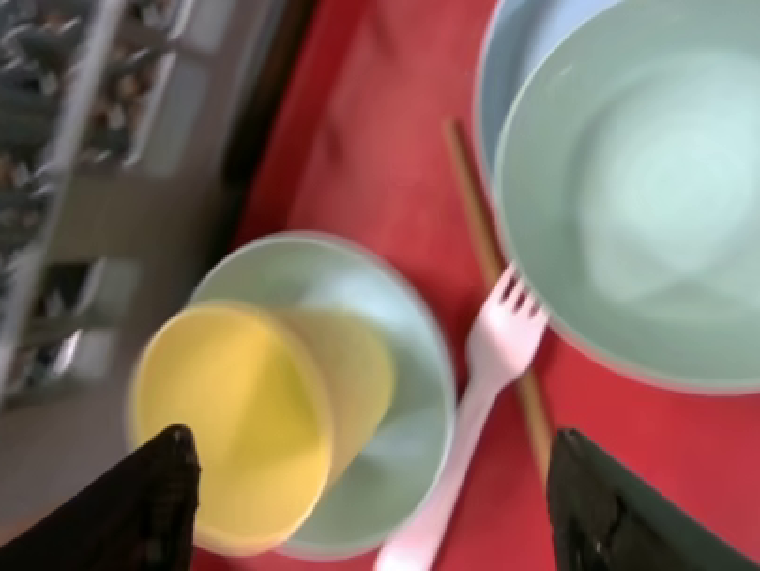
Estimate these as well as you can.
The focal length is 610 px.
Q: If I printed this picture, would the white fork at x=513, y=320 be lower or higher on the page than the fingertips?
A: The white fork at x=513, y=320 is higher in the picture.
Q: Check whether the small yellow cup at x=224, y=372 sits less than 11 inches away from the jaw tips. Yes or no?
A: yes
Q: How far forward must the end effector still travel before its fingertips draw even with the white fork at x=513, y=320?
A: It's 126 millimetres.
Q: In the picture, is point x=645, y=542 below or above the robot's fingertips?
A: In the picture, point x=645, y=542 is below the robot's fingertips.
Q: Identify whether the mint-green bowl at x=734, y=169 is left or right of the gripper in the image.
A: Easy: right.
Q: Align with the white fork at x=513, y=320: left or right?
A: Looks like right.
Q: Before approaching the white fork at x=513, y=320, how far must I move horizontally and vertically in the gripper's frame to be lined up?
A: Go 53 millimetres right and 56 millimetres down.
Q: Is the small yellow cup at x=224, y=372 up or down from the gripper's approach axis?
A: Shift down.
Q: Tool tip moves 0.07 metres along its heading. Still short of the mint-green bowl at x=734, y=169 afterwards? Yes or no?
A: yes
